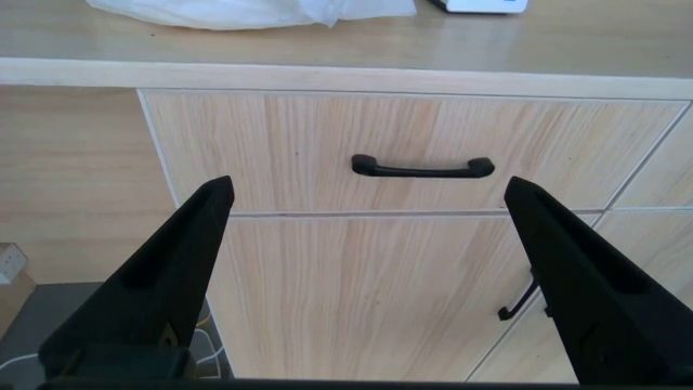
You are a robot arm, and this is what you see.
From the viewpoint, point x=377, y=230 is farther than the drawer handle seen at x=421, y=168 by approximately 5.2 cm.
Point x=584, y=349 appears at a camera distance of 8.6 cm.
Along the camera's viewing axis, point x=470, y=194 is 34.5 cm out.
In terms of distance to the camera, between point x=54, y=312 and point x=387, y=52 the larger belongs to point x=54, y=312.
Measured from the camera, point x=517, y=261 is 43.2 cm away.
